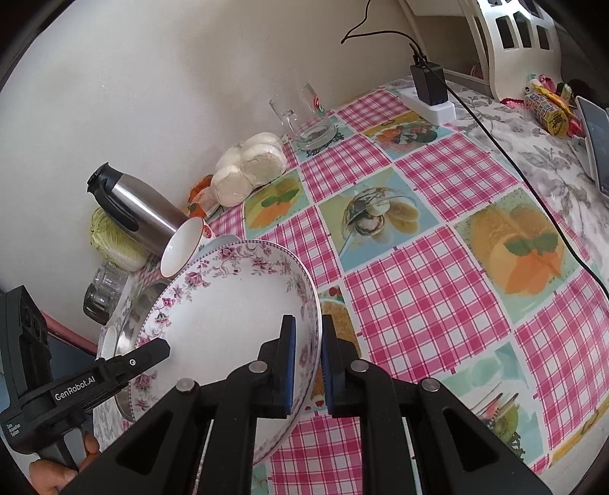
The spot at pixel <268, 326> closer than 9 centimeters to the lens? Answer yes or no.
No
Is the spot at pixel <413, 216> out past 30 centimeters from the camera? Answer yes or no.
No
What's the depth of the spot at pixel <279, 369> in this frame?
8.0 centimeters
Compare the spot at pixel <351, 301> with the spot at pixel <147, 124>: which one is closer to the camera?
The spot at pixel <351, 301>
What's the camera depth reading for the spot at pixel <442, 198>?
22.1 centimeters
